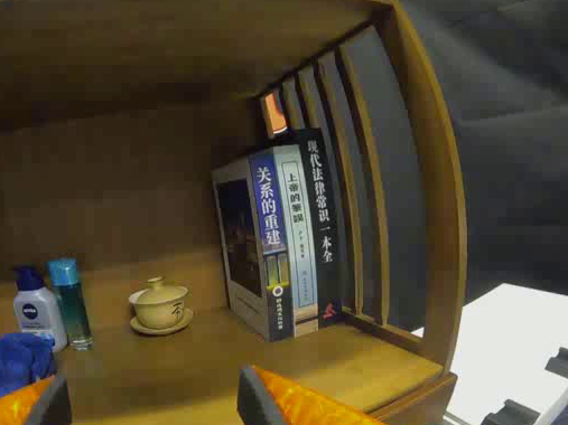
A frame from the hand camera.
From the viewpoint of this photo, the cabinet tabletop at 150,419 is 0.26 metres away.
From where the picture was taken, the spot at 120,119 is about 0.51 metres away.
The depth offset of the spot at 161,209 relative to the spot at 374,318 is 0.12 metres.
The camera sees the spot at 73,202 at a depth of 0.47 metres.
The spot at 210,223 has a depth from the camera of 0.57 metres.
The distance from the camera to the spot at 196,176 is 0.56 metres.
